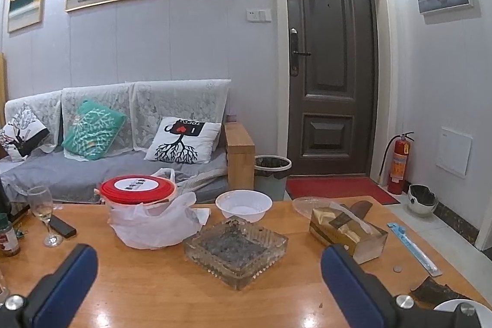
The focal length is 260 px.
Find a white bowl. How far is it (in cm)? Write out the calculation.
Pixel: (248, 204)
Opposite edges: (216, 199), (268, 209)
Size in the image = √((268 − 216)² + (209 − 199)²) = 53 px
Actual size ≈ 14.0 cm
Distance from the camera = focal length × actual size / size in the image = 260 × 14.0 / 53 = 68.7 cm
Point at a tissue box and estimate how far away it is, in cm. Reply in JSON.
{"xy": [332, 227], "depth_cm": 49.0}
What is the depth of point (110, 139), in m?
1.638
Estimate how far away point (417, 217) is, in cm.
140.0
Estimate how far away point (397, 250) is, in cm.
46.5
